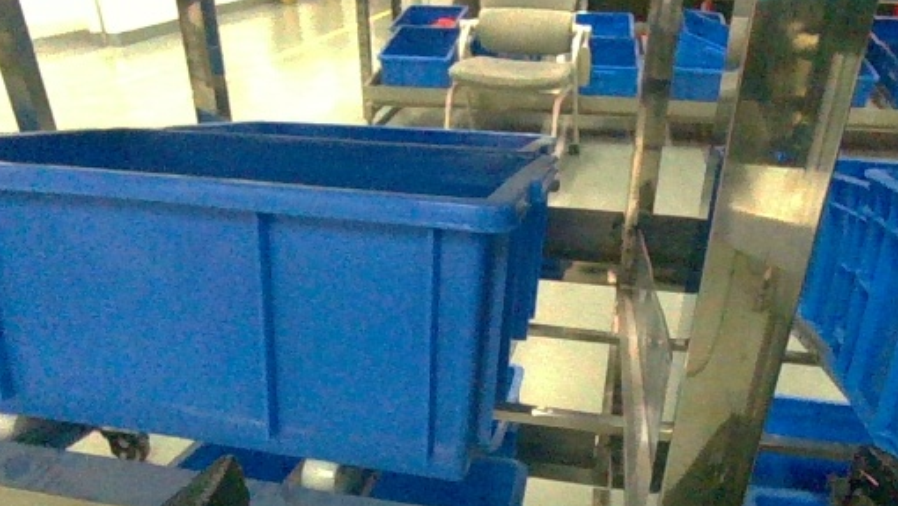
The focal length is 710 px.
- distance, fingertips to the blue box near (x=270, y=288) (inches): 13.4
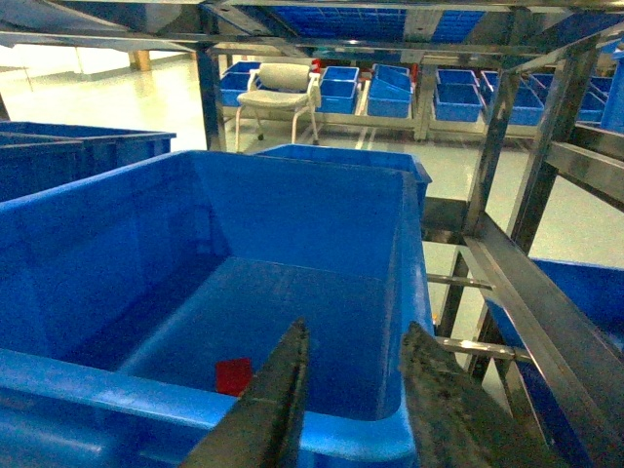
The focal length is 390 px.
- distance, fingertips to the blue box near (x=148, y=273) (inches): 17.6
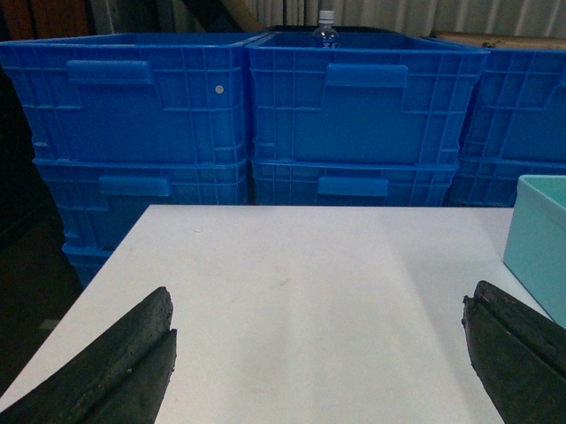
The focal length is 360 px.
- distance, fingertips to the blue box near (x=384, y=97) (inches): 17.5
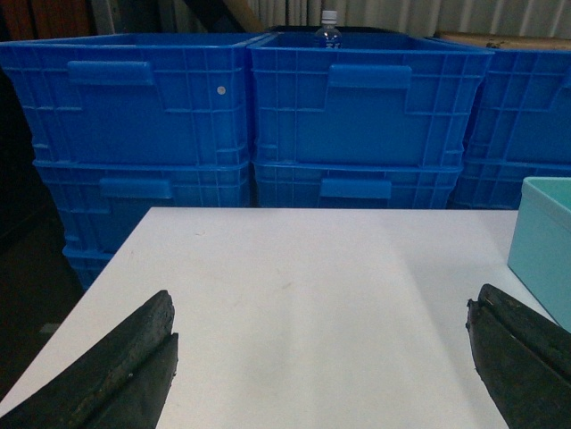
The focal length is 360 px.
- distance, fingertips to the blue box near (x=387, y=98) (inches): 17.5
